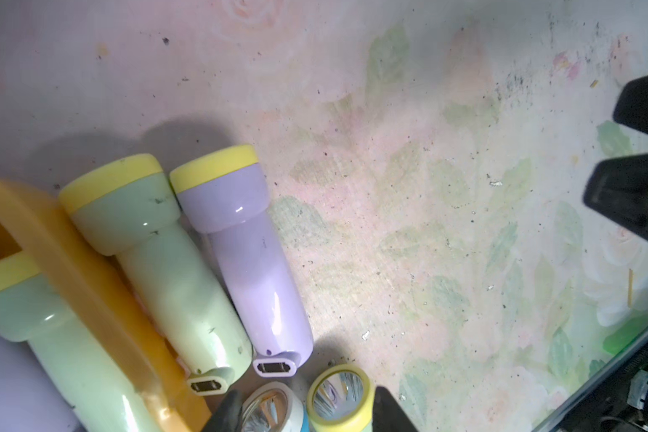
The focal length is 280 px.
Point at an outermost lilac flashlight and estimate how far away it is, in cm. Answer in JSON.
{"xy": [219, 184], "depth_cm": 13.4}
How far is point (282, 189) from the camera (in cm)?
18.1
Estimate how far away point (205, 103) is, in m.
0.164
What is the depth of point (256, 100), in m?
0.170
